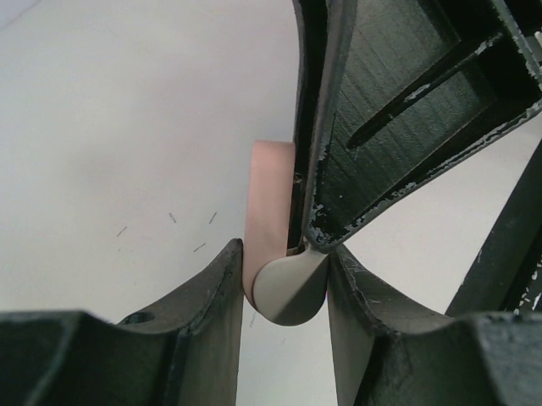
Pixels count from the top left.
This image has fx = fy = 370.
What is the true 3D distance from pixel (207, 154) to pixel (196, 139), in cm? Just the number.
2.4
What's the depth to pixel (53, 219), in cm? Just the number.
38.5
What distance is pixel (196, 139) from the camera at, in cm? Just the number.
39.5
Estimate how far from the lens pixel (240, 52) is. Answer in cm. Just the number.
44.3
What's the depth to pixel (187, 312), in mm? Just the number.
78
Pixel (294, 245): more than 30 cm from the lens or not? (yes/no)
No
